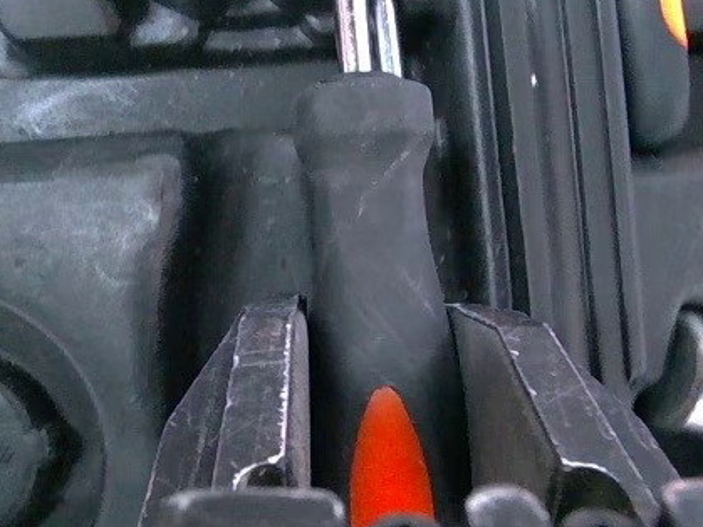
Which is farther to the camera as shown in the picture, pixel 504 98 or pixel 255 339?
pixel 504 98

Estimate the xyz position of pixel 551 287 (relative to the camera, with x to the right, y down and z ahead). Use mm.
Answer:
(33, 4, 111)

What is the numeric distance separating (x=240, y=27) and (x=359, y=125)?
38 millimetres

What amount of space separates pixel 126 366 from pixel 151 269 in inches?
0.57

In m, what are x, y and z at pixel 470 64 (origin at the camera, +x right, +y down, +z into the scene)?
(0.020, -0.033, 0.113)

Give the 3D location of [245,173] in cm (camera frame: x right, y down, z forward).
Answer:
(-1.8, -1.5, 11.5)

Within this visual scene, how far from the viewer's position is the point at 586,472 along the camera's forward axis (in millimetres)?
60

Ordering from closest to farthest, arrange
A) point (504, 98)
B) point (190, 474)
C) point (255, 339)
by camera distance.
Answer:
point (190, 474), point (255, 339), point (504, 98)

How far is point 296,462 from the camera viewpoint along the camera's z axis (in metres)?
0.062

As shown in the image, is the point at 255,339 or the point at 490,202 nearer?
the point at 255,339

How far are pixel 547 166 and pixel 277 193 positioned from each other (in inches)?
1.80

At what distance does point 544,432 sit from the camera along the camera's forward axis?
0.064 meters

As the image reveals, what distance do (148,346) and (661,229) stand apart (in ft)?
0.292

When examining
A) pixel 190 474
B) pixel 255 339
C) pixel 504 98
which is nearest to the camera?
pixel 190 474

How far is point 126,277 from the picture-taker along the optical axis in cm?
9.4

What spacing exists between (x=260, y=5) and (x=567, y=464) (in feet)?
0.301

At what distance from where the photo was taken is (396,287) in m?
0.091

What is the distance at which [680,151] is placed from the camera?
126 mm

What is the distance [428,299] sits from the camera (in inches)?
3.64

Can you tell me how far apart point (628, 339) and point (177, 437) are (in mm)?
82

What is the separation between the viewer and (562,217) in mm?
112

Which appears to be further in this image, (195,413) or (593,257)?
(593,257)

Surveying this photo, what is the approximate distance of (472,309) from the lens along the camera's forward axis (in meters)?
0.097
